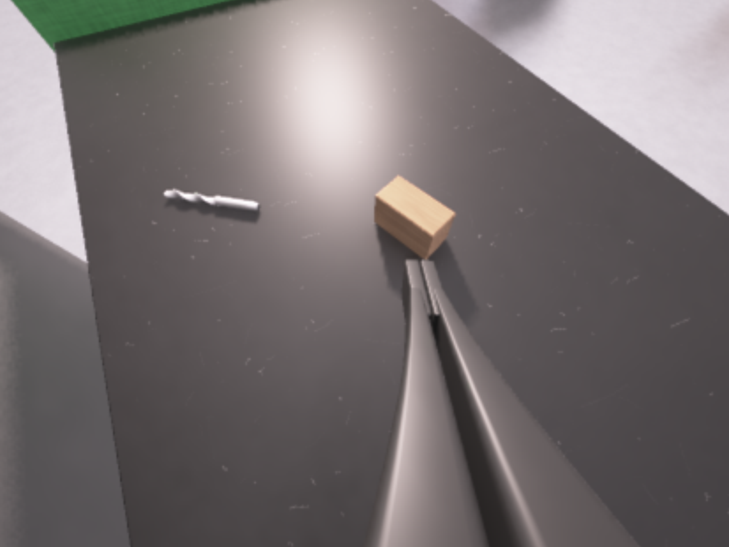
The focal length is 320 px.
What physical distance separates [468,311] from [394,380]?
78mm

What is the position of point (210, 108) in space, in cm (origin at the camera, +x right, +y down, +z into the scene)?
(-17.4, -19.1, 35.8)

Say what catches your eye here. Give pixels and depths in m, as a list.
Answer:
- block [412, 216]: 0.242 m

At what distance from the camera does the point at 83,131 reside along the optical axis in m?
0.344

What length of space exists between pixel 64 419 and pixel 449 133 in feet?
2.288

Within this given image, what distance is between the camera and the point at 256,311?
252mm

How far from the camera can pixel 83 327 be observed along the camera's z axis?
655mm

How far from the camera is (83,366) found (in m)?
0.611

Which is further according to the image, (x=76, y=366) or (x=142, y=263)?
(x=76, y=366)

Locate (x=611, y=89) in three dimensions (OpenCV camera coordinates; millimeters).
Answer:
(1084, -803, 1296)

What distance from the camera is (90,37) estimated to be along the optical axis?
16.78 inches

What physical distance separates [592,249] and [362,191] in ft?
0.686

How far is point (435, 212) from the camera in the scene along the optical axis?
9.55 inches

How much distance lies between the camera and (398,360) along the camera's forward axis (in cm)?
23.4

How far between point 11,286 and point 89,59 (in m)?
0.389

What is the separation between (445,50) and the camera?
1.320ft
